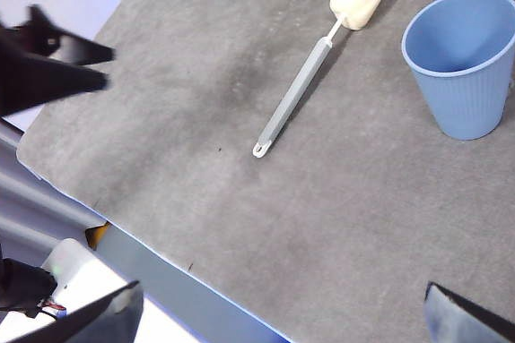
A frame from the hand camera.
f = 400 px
<question>Should a rope on the cup at <459, 42> be pulled leftwards to centre it in the frame?</question>
<answer>yes</answer>
<question>Would the cup at <459, 42> have to move rightward in the picture to reach its centre?</question>
<answer>no</answer>
